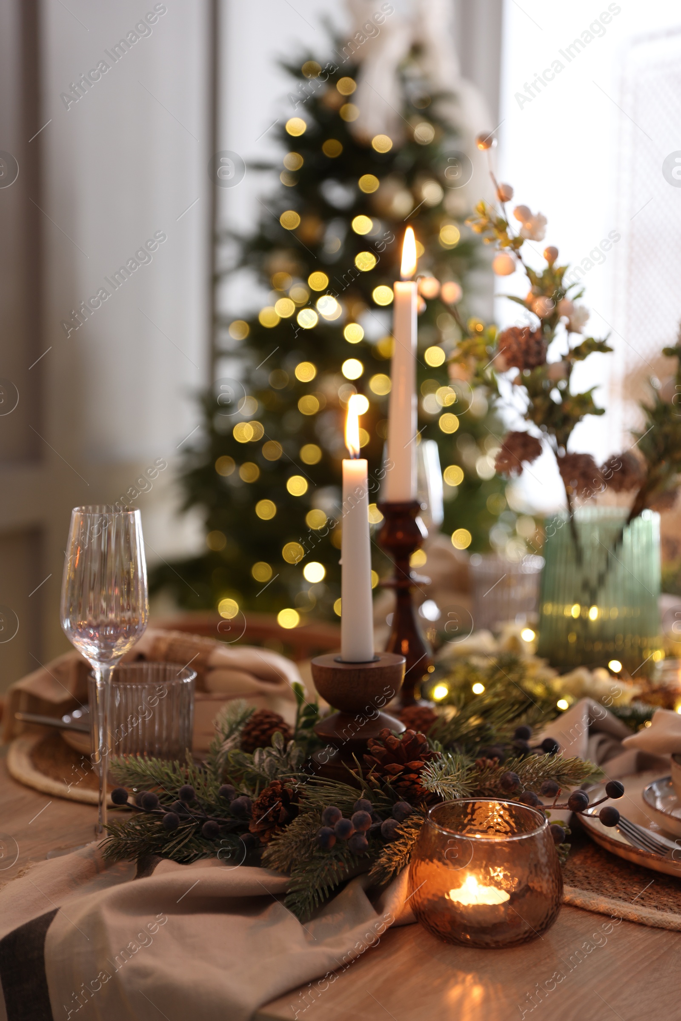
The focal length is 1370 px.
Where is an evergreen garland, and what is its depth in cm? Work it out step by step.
Position in the image: (299, 839)
Opposite edges: (107, 827), (585, 762)
Size in pixels = √((585 − 107)² + (827 − 762)²) = 482 px
Physical size ≈ 32.5 cm
Depth = focal length × physical size ÷ size in pixels = 1370 × 32.5 ÷ 482 = 92.4 cm
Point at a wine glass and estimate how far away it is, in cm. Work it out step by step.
Position in the image: (104, 605)
Opposite edges: (101, 832), (104, 507)
Size in pixels = √((104 − 101)² + (832 − 507)²) = 325 px
Physical size ≈ 22.6 cm
Depth = focal length × physical size ÷ size in pixels = 1370 × 22.6 ÷ 325 = 95.3 cm
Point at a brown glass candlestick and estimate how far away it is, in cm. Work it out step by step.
Position in the image: (402, 582)
Opposite edges: (398, 504), (413, 704)
Size in pixels = √((413 − 398)² + (704 − 504)²) = 201 px
Physical size ≈ 16.4 cm
Depth = focal length × physical size ÷ size in pixels = 1370 × 16.4 ÷ 201 = 111.8 cm
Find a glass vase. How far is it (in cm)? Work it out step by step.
Position in the image: (600, 591)
Opposite edges: (598, 664), (605, 507)
Size in pixels = √((605 − 598)² + (664 − 507)²) = 157 px
Physical size ≈ 14.0 cm
Depth = focal length × physical size ÷ size in pixels = 1370 × 14.0 ÷ 157 = 122.2 cm
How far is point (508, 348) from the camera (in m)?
1.157
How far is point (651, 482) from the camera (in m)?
1.216
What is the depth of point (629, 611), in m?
1.214
